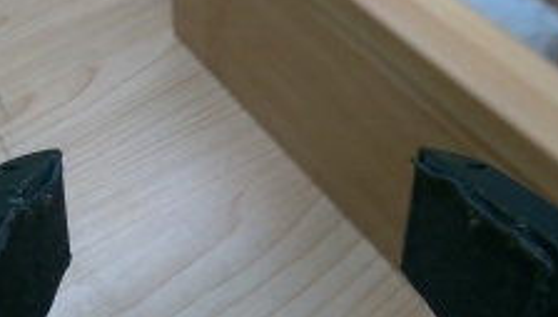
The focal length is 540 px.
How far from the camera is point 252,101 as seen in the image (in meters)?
0.235

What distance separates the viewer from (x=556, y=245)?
75 millimetres

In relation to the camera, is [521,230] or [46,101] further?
[46,101]

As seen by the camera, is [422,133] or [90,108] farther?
[90,108]

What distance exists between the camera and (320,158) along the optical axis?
0.213m

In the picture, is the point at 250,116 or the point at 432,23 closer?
the point at 432,23

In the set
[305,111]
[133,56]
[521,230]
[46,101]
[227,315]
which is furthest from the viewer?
[133,56]

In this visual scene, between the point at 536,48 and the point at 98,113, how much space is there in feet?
0.552

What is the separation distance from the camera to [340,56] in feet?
0.580

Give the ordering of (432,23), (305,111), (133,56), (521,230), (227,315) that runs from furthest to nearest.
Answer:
(133,56) > (305,111) > (227,315) > (432,23) > (521,230)

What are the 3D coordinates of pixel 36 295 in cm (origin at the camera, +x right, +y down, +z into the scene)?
(-3.9, 2.2, 8.2)

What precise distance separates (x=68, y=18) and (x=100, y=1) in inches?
0.80

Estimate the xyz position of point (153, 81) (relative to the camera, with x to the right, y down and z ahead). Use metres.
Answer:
(-0.059, -0.036, 0.248)

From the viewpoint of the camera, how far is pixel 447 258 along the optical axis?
3.75 inches

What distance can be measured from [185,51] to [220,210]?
9.1cm

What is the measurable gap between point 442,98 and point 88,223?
5.23 inches

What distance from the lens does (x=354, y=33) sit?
0.166 m

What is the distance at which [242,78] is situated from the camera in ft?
0.765

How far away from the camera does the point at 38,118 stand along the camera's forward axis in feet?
0.751

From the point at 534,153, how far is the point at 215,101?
142 millimetres

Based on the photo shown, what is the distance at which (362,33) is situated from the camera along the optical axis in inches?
6.45

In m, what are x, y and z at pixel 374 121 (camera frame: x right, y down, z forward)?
(0.029, -0.011, 0.178)
